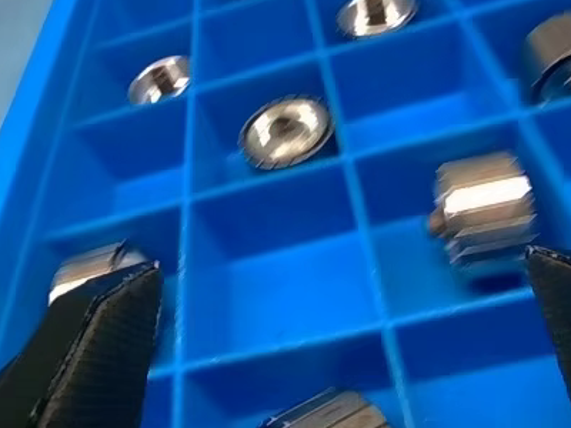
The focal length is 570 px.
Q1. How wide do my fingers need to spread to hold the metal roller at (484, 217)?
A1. 0.03 m

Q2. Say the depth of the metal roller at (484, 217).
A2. 0.15 m

